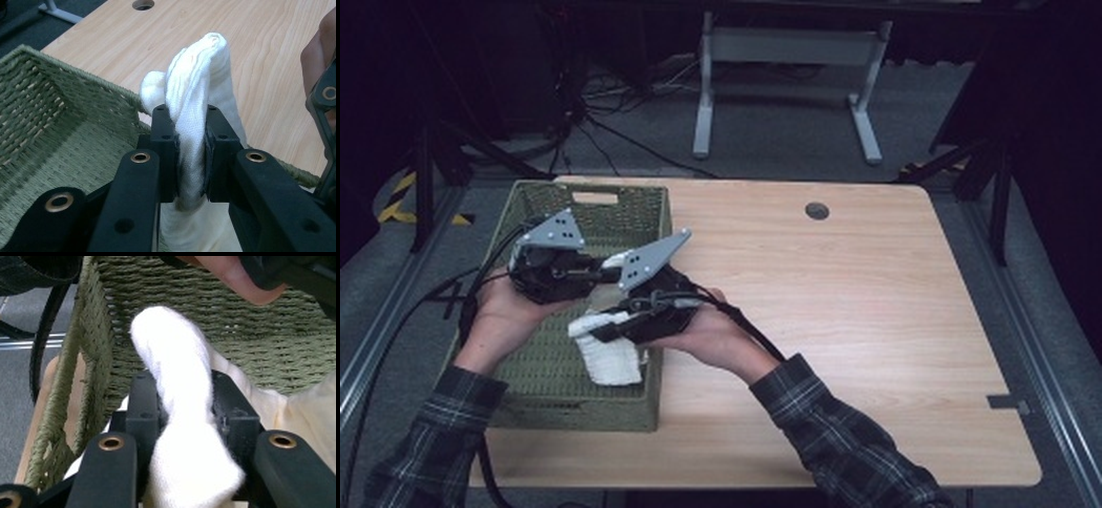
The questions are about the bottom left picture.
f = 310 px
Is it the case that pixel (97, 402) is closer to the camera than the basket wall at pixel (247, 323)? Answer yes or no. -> Yes.
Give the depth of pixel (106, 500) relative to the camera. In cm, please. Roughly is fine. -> Roughly 5 centimetres.
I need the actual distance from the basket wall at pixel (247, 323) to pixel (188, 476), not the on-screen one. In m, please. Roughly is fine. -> Roughly 0.28 metres.
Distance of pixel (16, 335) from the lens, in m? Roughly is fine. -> Roughly 1.26 metres.
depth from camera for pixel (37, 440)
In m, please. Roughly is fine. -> Roughly 0.15 metres.
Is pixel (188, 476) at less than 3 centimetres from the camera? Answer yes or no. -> No.
